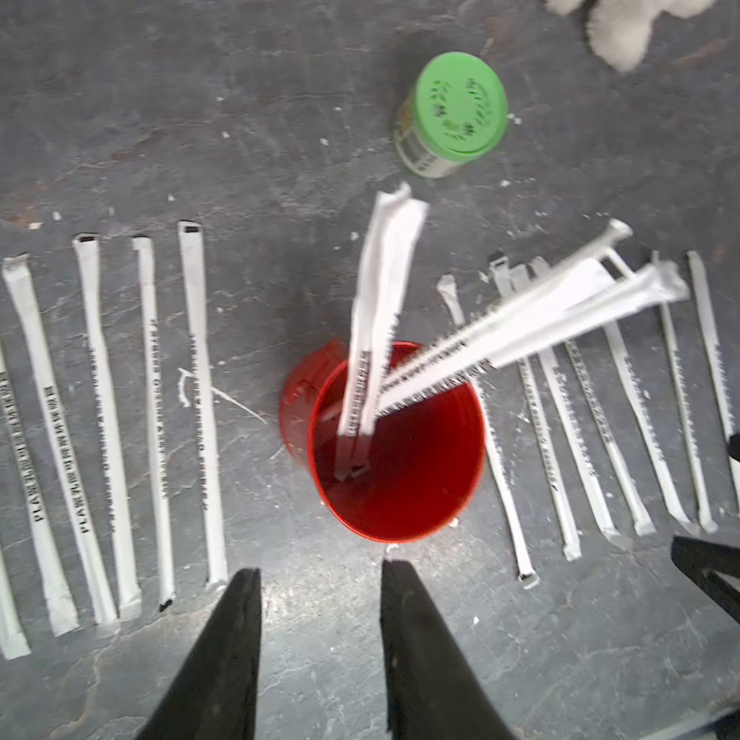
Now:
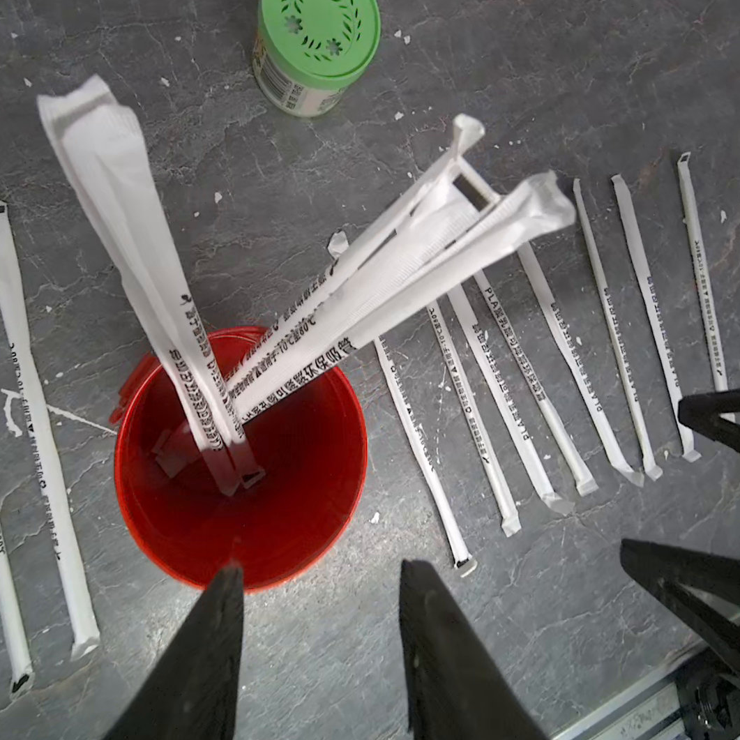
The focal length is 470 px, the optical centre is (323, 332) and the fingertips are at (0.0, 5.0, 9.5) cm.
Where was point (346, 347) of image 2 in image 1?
[486, 366]
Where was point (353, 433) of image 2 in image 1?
[473, 440]
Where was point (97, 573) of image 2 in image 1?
[231, 527]
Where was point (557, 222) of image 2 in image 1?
[672, 295]
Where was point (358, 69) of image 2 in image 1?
[484, 148]
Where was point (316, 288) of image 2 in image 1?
[477, 319]
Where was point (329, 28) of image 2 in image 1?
[465, 115]
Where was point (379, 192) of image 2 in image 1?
[483, 245]
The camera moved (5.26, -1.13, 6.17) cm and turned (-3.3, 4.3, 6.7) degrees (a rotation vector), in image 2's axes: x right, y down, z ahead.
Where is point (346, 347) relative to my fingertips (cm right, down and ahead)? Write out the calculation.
Match in image 1: (486, 366)
Lens distortion: small
Corrected for the turn = (486, 366) rotated by (3.3, -4.3, -6.7) degrees = (448, 322)
Disparity in x = 448 − 346 = 102 px
Pixels from centre = 448 − 323 = 125 px
Depth = (focal length × move right − pixels from centre × move ahead) ÷ disparity = (470 × 5.26 − 125 × 6.17) ÷ 102 = (2472.2 − 771.25) ÷ 102 = 1700.95 ÷ 102 = 16.7 cm
Right of the camera = (x − centre x) × depth ÷ focal length = (346 − 323) × 16.7 ÷ 470 = 0.8 cm
Down from the camera = (y − centre y) × depth ÷ focal length = (347 − 332) × 16.7 ÷ 470 = 0.5 cm
From the fingertips = (right, down, depth) − fingertips = (0.8, 0.5, 16.7) − (0.0, 5.0, 9.5) = (0.8, -4.5, 7.2) cm
If I closed now, would that point be between the fingertips? no
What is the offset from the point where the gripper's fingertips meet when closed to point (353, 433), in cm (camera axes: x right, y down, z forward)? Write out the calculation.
Match in image 1: (473, 440)
Lens distortion: small
Corrected for the turn = (473, 440) rotated by (3.3, -4.3, -6.7) degrees = (443, 394)
Disparity in x = 443 − 353 = 90 px
Pixels from centre = 443 − 323 = 120 px
Depth = (focal length × move right − pixels from centre × move ahead) ÷ disparity = (470 × 5.26 − 120 × 6.17) ÷ 90 = (2472.2 − 740.4) ÷ 90 = 1731.8 ÷ 90 = 19.2 cm
Right of the camera ≈ 1.2 cm
Down from the camera ≈ 3.9 cm
From the fingertips = (right, down, depth) − fingertips = (1.2, 3.9, 19.2) − (0.0, 5.0, 9.5) = (1.2, -1.1, 9.7) cm
If I closed now, would that point be between the fingertips? no
